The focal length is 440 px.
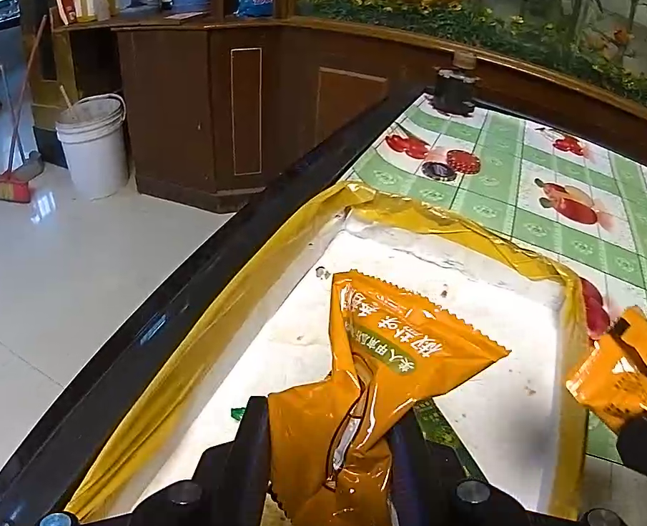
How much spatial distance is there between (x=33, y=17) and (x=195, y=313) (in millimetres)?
2164

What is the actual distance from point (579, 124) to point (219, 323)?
1298mm

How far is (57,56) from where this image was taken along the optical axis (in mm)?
1583

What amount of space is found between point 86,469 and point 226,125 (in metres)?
1.452

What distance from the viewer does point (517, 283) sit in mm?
296

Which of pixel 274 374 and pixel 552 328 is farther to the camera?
pixel 552 328

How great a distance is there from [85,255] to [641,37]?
202.1 cm

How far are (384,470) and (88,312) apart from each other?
4.537ft

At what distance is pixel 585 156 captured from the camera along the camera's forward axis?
551 millimetres

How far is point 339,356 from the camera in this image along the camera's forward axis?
12.1 centimetres

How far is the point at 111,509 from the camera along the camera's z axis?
15.0 centimetres

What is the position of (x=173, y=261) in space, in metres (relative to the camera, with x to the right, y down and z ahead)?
(-0.517, -0.011, 1.461)

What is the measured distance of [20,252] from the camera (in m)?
1.454

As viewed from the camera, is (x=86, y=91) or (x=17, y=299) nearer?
(x=17, y=299)

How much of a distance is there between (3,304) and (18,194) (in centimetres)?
74.4

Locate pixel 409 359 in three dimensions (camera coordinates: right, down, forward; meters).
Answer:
(0.023, 0.026, 0.116)

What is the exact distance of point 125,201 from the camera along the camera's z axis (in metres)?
1.739

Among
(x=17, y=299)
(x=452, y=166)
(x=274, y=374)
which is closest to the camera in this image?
(x=274, y=374)

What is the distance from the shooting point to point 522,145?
21.34 inches

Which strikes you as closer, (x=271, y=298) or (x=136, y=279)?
(x=271, y=298)

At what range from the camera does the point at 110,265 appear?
1.431 metres

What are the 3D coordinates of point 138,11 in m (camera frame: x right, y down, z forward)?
(-0.672, -0.931, 1.323)

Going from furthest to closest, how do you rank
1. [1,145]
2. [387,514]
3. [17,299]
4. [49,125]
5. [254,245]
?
[1,145] > [49,125] > [17,299] > [254,245] > [387,514]
